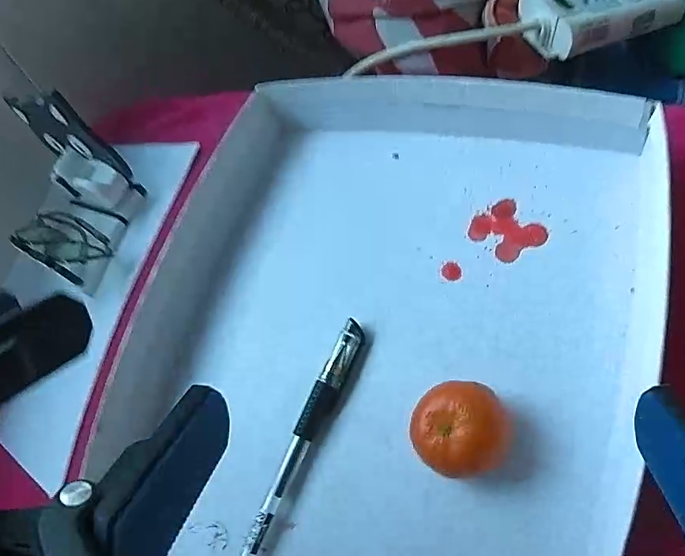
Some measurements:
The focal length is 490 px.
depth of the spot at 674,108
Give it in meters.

The spot at 674,108 sits about 0.229 m away.

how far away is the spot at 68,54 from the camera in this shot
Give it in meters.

Approximately 0.407 m.

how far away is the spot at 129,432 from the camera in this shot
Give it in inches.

Depth: 10.0 in.

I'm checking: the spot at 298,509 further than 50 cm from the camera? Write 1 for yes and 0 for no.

0

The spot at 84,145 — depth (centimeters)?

I'd say 32.0 cm.

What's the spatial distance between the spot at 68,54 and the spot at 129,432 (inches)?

Around 15.1 in, point to point.

